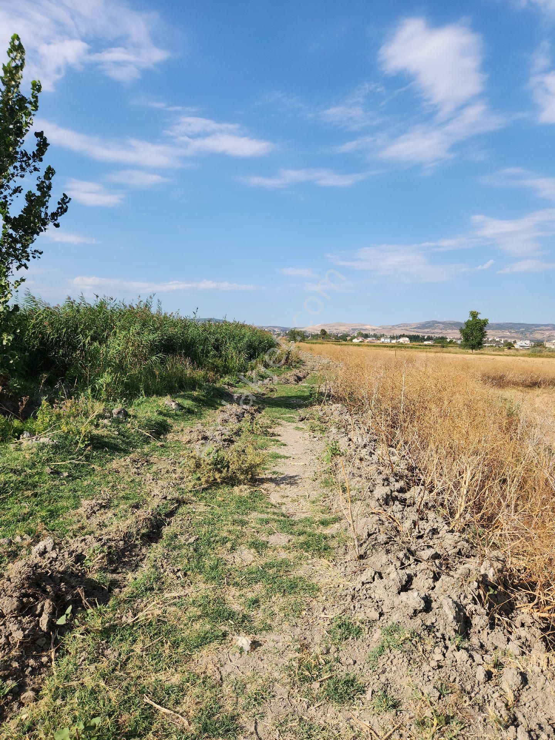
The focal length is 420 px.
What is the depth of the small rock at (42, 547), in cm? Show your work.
Endpoints: (31, 554), (54, 541)
Real size ≈ 21.4 cm
Size in the image = √((54 − 31)² + (554 − 541)²) = 26 px
Depth = focal length × real size ÷ size in the image = 420 × 21.4 ÷ 26 = 345.7 cm
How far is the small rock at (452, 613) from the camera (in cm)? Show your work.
Endpoints: (446, 597), (459, 626)
Real size ≈ 21.5 cm
Size in the image = √((459 − 446)² + (626 − 597)²) = 32 px
Depth = focal length × real size ÷ size in the image = 420 × 21.5 ÷ 32 = 282.2 cm
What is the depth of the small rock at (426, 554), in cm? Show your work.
Endpoints: (415, 557), (438, 553)
Real size ≈ 19.5 cm
Size in the image = √((438 − 415)² + (557 − 553)²) = 23 px
Depth = focal length × real size ÷ size in the image = 420 × 19.5 ÷ 23 = 356.1 cm
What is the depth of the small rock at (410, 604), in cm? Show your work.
Endpoints: (398, 599), (425, 599)
Real size ≈ 19.3 cm
Size in the image = 425 − 398 = 27 px
Depth = focal length × real size ÷ size in the image = 420 × 19.3 ÷ 27 = 300.2 cm
